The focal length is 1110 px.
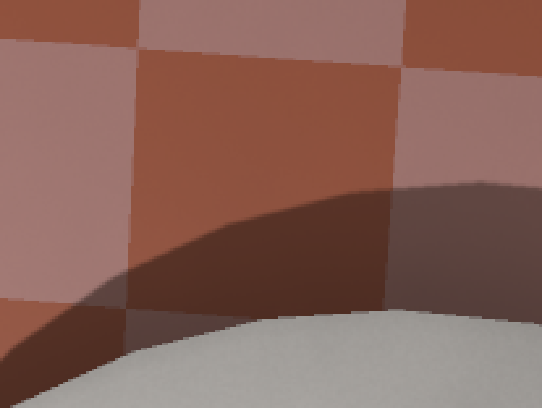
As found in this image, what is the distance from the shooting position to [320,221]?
0.178 meters

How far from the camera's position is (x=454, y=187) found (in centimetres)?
17.4

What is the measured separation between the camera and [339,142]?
0.579ft

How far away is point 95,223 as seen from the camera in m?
0.184

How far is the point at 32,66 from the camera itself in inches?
7.22

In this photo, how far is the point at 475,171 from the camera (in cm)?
17.3
